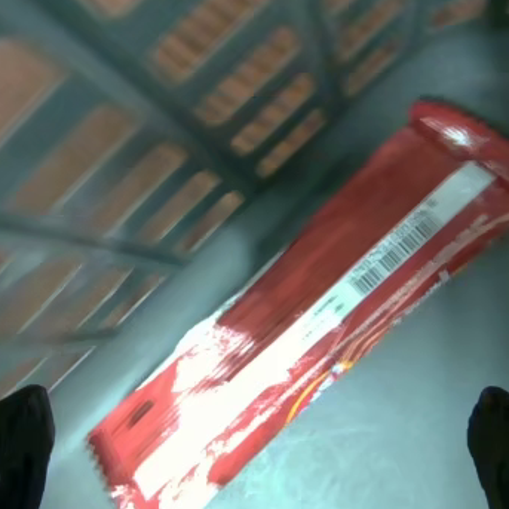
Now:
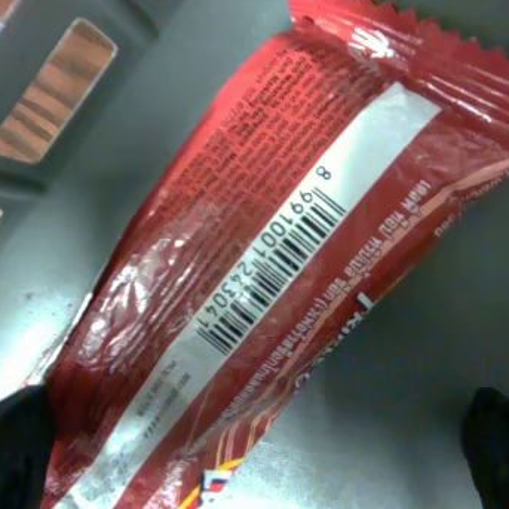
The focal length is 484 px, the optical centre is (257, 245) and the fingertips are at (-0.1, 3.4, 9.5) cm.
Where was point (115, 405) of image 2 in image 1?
[294, 312]
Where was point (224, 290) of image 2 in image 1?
[366, 260]
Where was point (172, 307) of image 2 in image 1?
[336, 268]
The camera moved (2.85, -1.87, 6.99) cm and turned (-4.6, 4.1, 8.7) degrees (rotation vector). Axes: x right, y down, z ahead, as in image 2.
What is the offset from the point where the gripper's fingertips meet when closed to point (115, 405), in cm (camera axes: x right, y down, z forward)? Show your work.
Match in image 1: (294, 312)
Lens distortion: small
With the camera's turn undone = (294, 312) rotated by (4.6, -4.1, -8.7) degrees = (266, 269)
Shift in x = 266 - 115 = 151 px
Pixels from centre = 266 - 257 = 9 px
Depth = (focal length * move right - pixels from centre * move ahead) / shift = (484 * 2.85 - 9 * 6.99) / 151 = (1379.4 - 62.91) / 151 = 1316.49 / 151 = 8.7 cm
Right of the camera = (x - centre x) * depth / focal length = (115 - 257) * 8.7 / 484 = -2.6 cm
Down from the camera = (y - centre y) * depth / focal length = (405 - 245) * 8.7 / 484 = 2.9 cm
Offset = (right, down, depth) - fingertips = (-2.6, 2.9, 8.7) - (-0.1, 3.4, 9.5) = (-2.5, -0.5, -0.8) cm
Between the fingers? maybe
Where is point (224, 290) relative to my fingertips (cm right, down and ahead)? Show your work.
Match in image 1: (366, 260)
Lens distortion: small
With the camera's turn undone = (366, 260) rotated by (4.6, -4.1, -8.7) degrees = (328, 207)
Shift in x = 328 - 224 = 104 px
Pixels from centre = 328 - 257 = 71 px
Depth = (focal length * move right - pixels from centre * move ahead) / shift = (484 * 2.85 - 71 * 6.99) / 104 = (1379.4 - 496.29) / 104 = 883.11 / 104 = 8.5 cm
Right of the camera = (x - centre x) * depth / focal length = (224 - 257) * 8.5 / 484 = -0.6 cm
Down from the camera = (y - centre y) * depth / focal length = (290 - 245) * 8.5 / 484 = 0.8 cm
Offset = (right, down, depth) - fingertips = (-0.6, 0.8, 8.5) - (-0.1, 3.4, 9.5) = (-0.5, -2.6, -1.0) cm
Between the fingers? no
